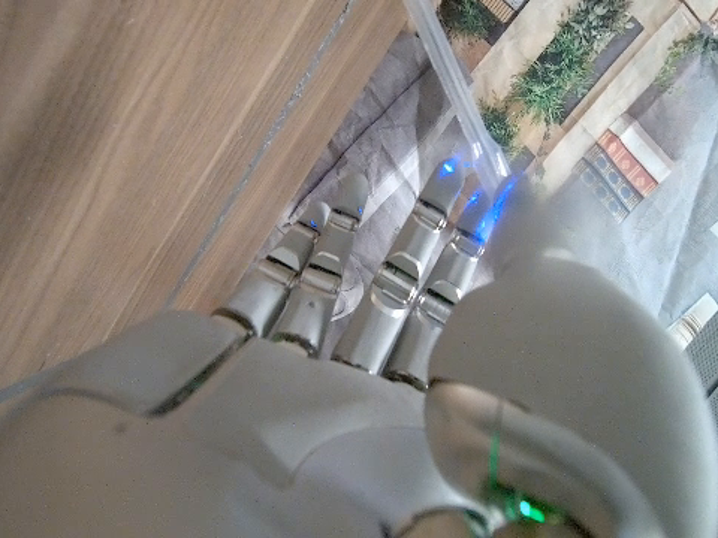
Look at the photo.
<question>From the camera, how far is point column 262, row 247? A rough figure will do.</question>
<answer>About 68 cm</answer>
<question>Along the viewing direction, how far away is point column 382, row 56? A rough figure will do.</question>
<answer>About 62 cm</answer>
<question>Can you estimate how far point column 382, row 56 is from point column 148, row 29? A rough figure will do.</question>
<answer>About 52 cm</answer>
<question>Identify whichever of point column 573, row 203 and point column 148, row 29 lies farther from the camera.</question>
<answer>Point column 573, row 203</answer>
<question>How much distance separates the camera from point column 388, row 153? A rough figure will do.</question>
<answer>About 67 cm</answer>
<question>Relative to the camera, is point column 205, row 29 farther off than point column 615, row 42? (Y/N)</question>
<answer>N</answer>
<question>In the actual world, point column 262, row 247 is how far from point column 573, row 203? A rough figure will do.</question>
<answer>About 62 cm</answer>
